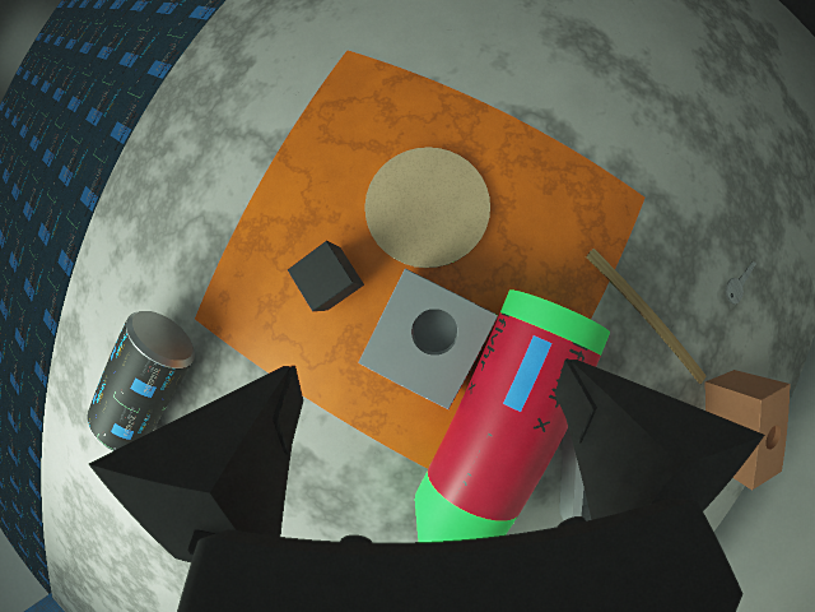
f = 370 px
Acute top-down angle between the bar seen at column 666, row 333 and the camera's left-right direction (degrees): 41
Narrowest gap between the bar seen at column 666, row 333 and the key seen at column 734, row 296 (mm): 65
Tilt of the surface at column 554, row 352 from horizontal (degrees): 7
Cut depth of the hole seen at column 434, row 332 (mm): 15
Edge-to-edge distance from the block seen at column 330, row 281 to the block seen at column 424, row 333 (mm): 26
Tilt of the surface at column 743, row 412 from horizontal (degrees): 90
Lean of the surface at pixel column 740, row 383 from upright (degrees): 0
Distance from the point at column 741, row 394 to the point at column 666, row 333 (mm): 81
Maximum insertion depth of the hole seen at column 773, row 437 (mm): 6
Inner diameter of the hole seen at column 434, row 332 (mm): 28
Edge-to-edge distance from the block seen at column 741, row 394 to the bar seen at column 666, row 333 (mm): 5
